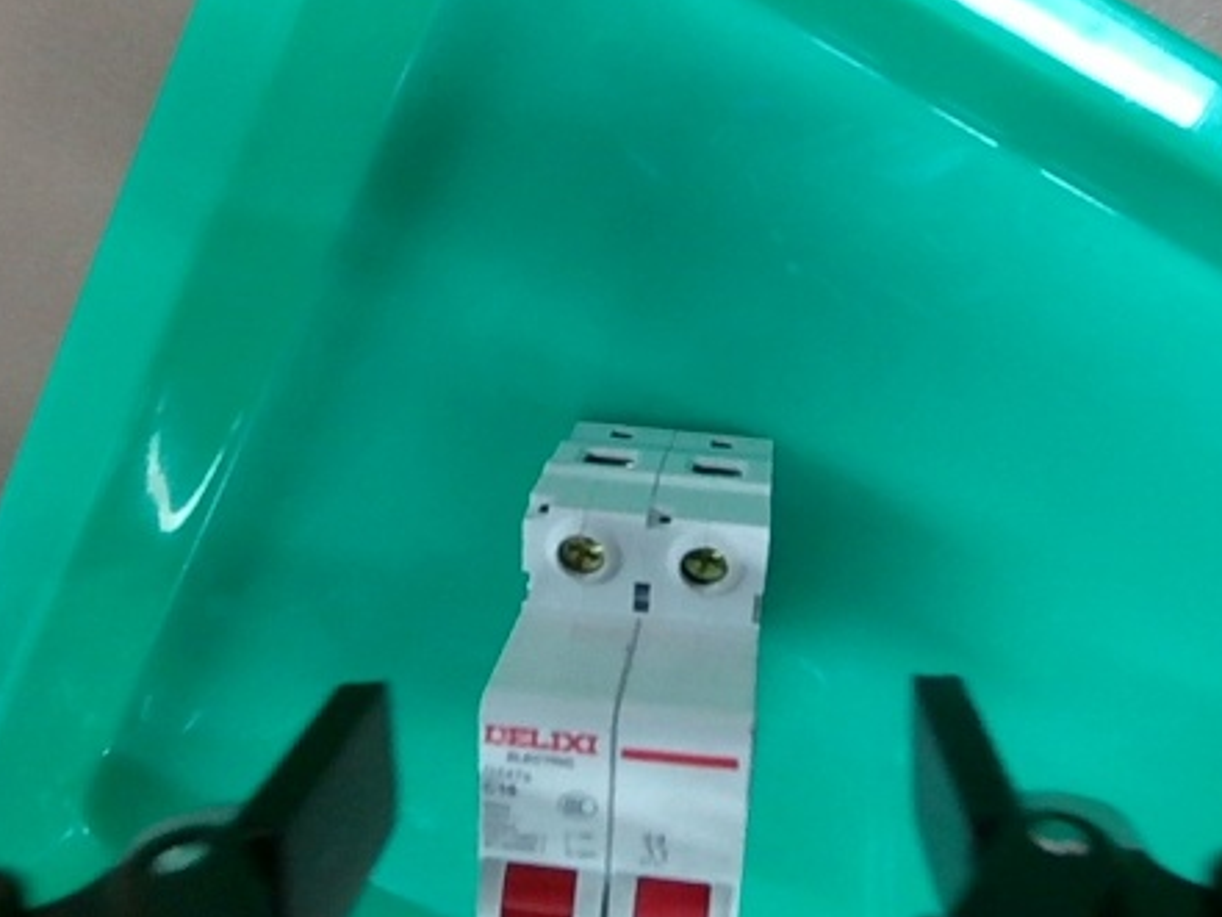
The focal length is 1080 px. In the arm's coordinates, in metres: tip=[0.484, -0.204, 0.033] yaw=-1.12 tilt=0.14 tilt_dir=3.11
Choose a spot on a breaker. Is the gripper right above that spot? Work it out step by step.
Breaker: pixel (633, 738)
Spot straight below the gripper: (650, 713)
Offset right in the picture ≈ 0.001 m
Offset up in the picture ≈ 0.012 m (measured in the arm's xy plane; from this camera angle, the point appears below the landing spot)
Picture right, in the arm's axes = (cos(yaw), sin(yaw)) = (cos(-1.12), sin(-1.12)) = (0.436, -0.900)
Picture up, in the arm's axes = (-sin(yaw), cos(yaw)) = (0.900, 0.436)
Move = offset right * picture right + offset up * picture up = 0.001 * (0.436, -0.900) + 0.012 * (0.900, 0.436) = (0.011, 0.004) m
New position = tip + move = (0.484, -0.204) + (0.011, 0.004) = (0.495, -0.200) m
Length of the move = sqrt(0.011^2 + 0.004^2) = 0.012 m
Lined up (within 0.02 m)? 0.012 < 0.02, so yes
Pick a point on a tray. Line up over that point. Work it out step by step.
Tray: pixel (1076, 375)
Spot straight below the gripper: (650, 713)
Offset right in the picture ≈ 0.072 m
Offset up in the picture ≈ 0.043 m
Picture right, in the arm's axes = (cos(yaw), sin(yaw)) = (cos(-1.12), sin(-1.12)) = (0.436, -0.900)
Picture up, in the arm's axes = (-sin(yaw), cos(yaw)) = (0.900, 0.436)
Move = offset right * picture right + offset up * picture up = 0.072 * (0.436, -0.900) + 0.043 * (0.900, 0.436) = (0.070, -0.046) m
New position = tip + move = (0.484, -0.204) + (0.070, -0.046) = (0.554, -0.250) m
Length of the move = sqrt(0.070^2 + (-0.046)^2) = 0.084 m
Lined up before moving (within 0.02 m)? 0.084 >= 0.02, so no
